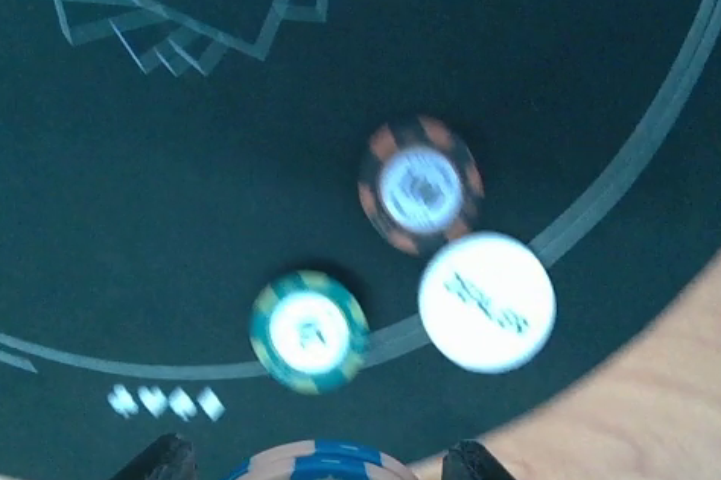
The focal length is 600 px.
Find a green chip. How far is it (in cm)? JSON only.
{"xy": [309, 330], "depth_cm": 20.8}
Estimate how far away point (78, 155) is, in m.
0.216
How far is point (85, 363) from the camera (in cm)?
22.2
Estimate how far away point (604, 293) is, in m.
0.216
